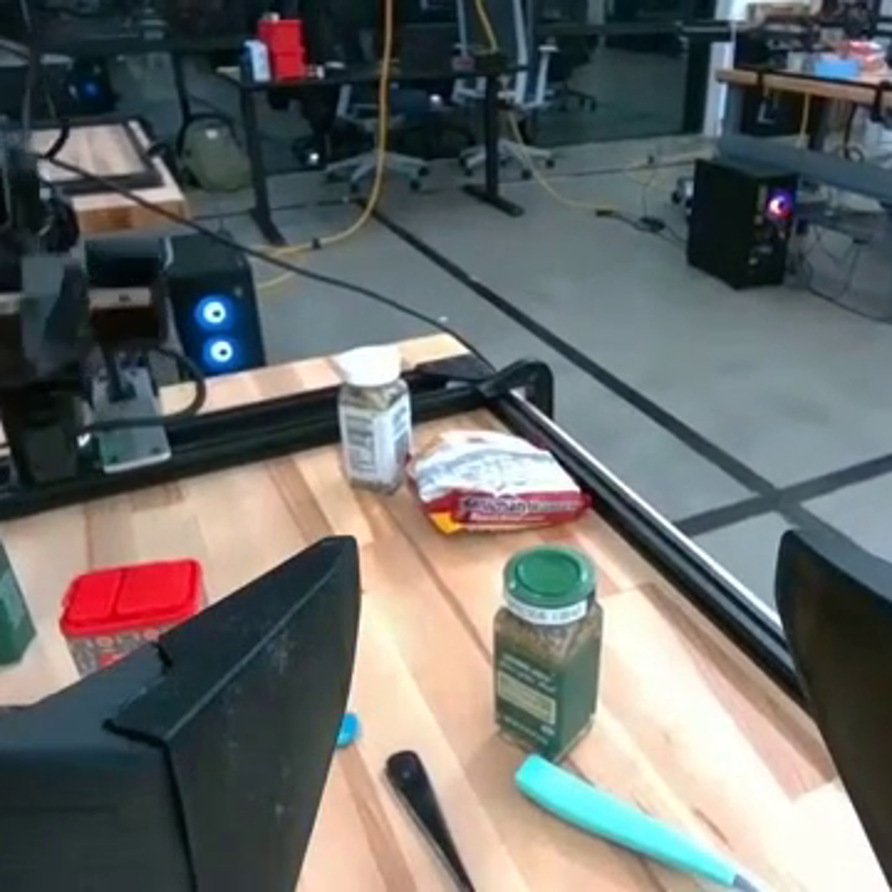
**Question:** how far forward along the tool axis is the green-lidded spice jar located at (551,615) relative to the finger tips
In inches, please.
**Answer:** 8.9in

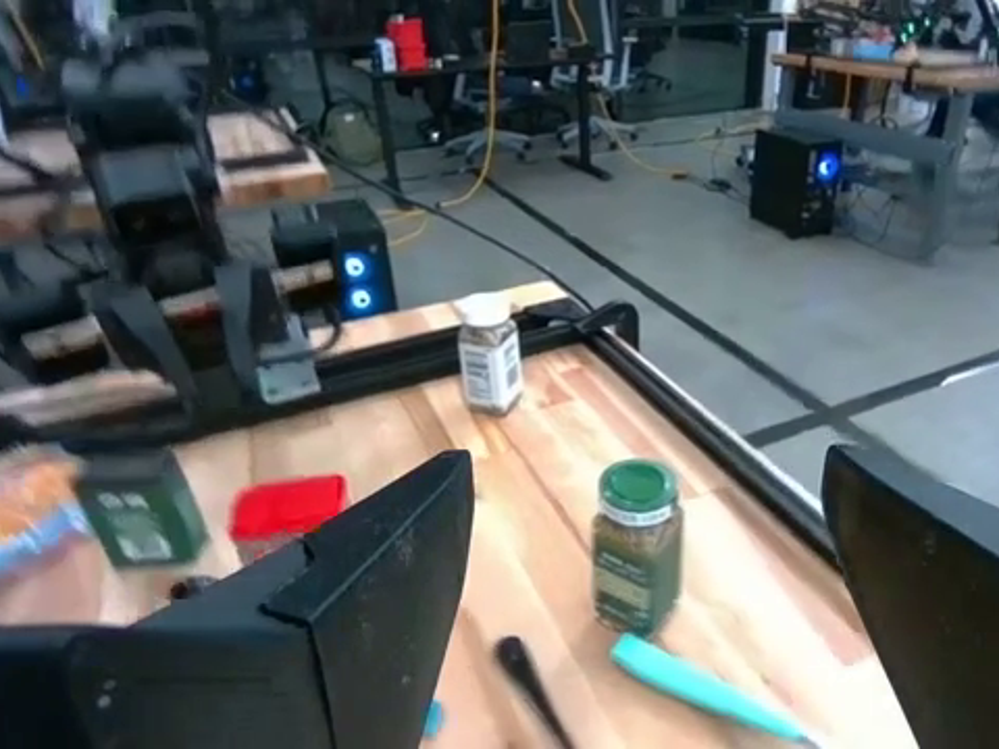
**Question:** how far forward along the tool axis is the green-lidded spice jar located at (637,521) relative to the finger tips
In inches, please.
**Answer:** 8.8in

